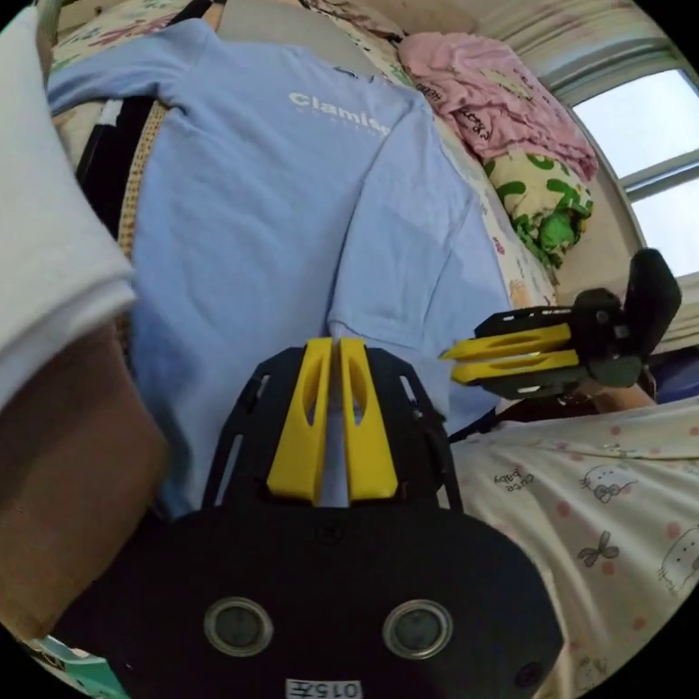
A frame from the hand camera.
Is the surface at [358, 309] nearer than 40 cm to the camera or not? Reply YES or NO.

YES

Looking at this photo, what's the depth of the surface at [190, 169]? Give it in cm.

18.1 cm

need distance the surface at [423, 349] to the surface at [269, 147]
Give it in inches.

12.5 in

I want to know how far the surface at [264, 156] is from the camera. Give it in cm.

22.9 cm

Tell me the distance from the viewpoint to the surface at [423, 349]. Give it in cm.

31.6 cm

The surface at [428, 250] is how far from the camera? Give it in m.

0.363 m

